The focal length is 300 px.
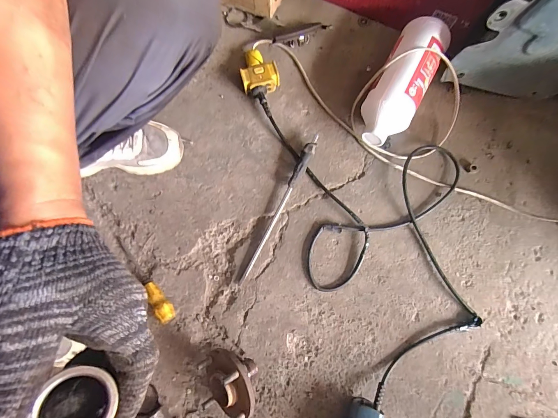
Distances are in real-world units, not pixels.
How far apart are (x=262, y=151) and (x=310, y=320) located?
346 mm

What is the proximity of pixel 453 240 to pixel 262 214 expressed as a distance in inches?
14.82

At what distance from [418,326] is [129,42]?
60.6 cm

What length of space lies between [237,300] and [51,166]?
0.42 m

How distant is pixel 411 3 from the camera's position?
0.59m

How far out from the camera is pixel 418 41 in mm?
547

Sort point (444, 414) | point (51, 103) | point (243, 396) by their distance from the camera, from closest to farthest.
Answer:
point (51, 103)
point (243, 396)
point (444, 414)

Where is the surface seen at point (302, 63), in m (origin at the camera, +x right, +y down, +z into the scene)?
(0.052, -0.318, 0.653)

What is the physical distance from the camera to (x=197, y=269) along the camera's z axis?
0.58 meters

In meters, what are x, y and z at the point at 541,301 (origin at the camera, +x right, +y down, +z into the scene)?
(0.487, 0.172, 0.553)

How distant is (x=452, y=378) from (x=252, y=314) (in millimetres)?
377

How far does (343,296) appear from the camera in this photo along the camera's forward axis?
0.56m

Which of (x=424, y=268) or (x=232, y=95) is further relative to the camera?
(x=232, y=95)

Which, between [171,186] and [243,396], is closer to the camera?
[243,396]

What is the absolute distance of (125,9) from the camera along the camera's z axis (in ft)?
0.84

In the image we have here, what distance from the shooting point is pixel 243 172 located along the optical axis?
0.61 m

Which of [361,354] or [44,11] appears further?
[361,354]

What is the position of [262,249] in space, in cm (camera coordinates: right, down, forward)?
(-3.3, 8.0, 58.3)

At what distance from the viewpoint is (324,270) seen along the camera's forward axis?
1.876 feet

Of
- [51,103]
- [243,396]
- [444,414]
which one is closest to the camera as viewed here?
[51,103]

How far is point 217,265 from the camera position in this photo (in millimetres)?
590

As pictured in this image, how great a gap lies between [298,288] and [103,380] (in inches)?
16.13

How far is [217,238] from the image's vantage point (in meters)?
0.59
